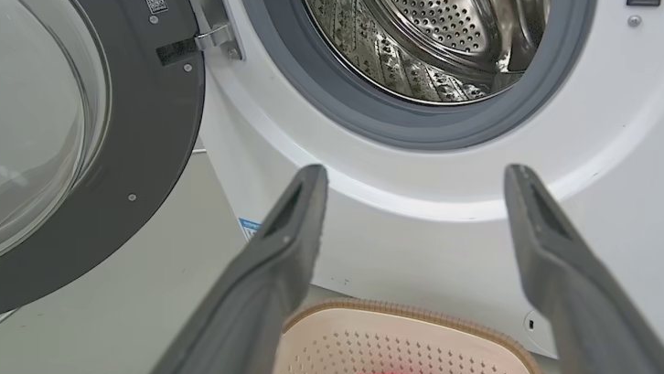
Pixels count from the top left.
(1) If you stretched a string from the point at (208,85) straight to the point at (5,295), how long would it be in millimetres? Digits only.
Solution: 294
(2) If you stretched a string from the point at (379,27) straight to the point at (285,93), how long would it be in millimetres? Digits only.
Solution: 325
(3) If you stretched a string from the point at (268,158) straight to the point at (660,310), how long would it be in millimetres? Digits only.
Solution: 470
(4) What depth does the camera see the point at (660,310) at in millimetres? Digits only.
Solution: 411
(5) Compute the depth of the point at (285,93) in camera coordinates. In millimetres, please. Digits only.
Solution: 526
